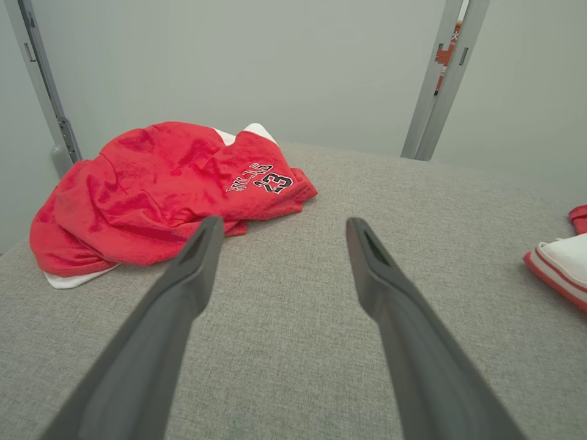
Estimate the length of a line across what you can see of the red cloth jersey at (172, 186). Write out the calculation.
Actual size ≈ 24.2 cm
Opposite edges: (30, 234), (280, 151)
Apparent size = sqrt((280 - 30)^2 + (234 - 151)^2) = 263 px
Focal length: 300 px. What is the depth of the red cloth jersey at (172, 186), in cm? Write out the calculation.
Distance = focal length * actual size / apparent size = 300 * 24.2 / 263 = 27.6 cm
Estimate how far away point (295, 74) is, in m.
0.679
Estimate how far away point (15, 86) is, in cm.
55.1
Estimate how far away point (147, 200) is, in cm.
25.8
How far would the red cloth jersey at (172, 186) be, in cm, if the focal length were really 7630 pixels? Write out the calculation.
Distance = focal length * actual size / apparent size = 7630 * 24.2 / 263 = 702.1 cm
